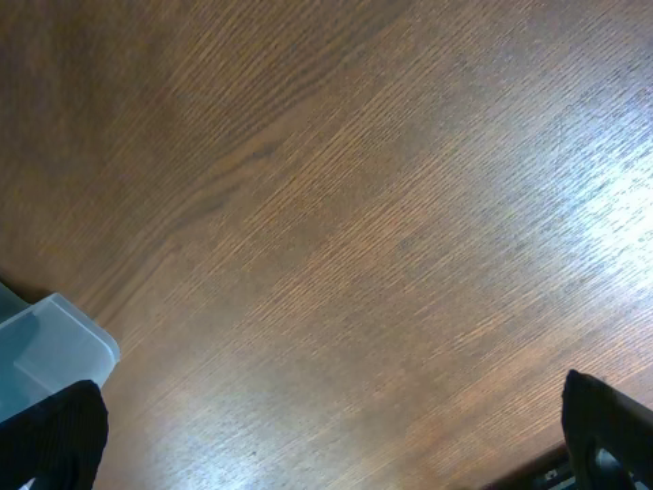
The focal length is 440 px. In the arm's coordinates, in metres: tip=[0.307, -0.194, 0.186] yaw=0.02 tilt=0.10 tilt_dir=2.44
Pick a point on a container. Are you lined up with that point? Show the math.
Container: at (33, 347)
Where the gripper would land: (339, 189)
Offset right in the image: about -0.216 m
Offset up in the image: about -0.117 m
Image right, in the arm's axes = (cos(yaw), sin(yaw)) = (cos(0.02), sin(0.02)) = (1.000, 0.020)
Image up, in the arm's axes = (-sin(yaw), cos(yaw)) = (-0.020, 1.000)
Move = offset right * image right + offset up * image up = -0.216 * (1.000, 0.020) + (-0.117) * (-0.020, 1.000) = (-0.214, -0.121) m
New position = tip + move = (0.307, -0.194) + (-0.214, -0.121) = (0.093, -0.315) m
Length of the move = sqrt((-0.214)^2 + (-0.121)^2) = 0.246 m
Lined up (within 0.02 m)? 0.246 >= 0.02, so no
